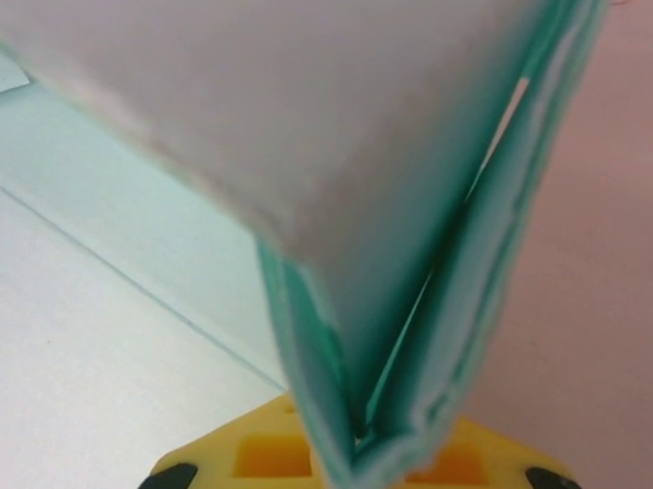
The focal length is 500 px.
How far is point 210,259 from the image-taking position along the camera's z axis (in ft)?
0.47

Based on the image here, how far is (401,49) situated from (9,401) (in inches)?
6.08

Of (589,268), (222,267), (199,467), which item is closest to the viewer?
(199,467)

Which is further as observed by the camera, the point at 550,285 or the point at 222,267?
the point at 222,267

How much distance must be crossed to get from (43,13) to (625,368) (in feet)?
0.66

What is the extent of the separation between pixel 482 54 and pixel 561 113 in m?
0.03

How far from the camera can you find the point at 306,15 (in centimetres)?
15.0

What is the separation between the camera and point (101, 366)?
0.475 ft

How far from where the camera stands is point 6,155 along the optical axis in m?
0.16

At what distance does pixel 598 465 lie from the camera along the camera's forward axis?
4.46 inches

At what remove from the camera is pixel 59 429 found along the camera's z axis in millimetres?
145

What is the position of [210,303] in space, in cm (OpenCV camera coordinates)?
(-3.2, 1.7, 14.1)

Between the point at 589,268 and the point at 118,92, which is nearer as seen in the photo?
the point at 589,268

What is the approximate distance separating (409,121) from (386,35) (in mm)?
30

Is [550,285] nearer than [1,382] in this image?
Yes

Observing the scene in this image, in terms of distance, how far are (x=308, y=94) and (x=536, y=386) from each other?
98 millimetres

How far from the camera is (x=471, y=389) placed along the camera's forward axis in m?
0.12

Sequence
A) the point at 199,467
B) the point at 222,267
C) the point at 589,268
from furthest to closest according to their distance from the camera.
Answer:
the point at 222,267 → the point at 589,268 → the point at 199,467

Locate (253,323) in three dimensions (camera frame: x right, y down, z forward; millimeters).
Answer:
(-20, 22, 137)

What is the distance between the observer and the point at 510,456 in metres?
0.07

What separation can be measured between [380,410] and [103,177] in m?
0.12

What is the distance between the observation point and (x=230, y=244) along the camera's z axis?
143 millimetres

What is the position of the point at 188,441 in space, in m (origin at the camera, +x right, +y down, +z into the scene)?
(-0.037, 0.053, 0.136)
